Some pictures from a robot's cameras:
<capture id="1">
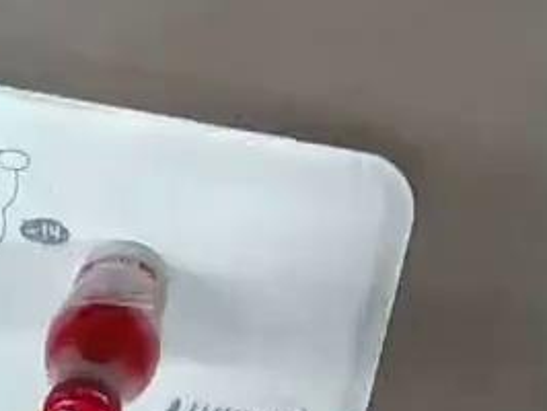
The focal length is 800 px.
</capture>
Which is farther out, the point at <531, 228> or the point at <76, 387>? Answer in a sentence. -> The point at <531, 228> is further.
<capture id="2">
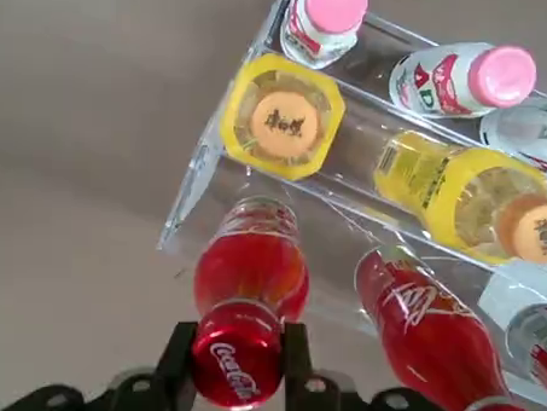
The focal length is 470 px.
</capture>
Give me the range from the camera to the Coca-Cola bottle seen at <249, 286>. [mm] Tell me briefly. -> Around 168 millimeters.
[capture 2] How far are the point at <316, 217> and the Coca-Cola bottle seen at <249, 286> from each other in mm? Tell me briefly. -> About 360 millimeters, straight-line.
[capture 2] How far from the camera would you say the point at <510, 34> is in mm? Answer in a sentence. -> I'd say 484 millimeters.
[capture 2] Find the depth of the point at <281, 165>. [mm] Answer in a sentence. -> I'd estimate 245 millimeters.
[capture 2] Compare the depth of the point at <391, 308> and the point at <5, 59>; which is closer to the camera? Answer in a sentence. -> I'd say the point at <391, 308>.
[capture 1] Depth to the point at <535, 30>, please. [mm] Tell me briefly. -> Approximately 457 millimeters.
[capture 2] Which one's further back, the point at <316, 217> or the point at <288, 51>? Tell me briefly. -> The point at <316, 217>.
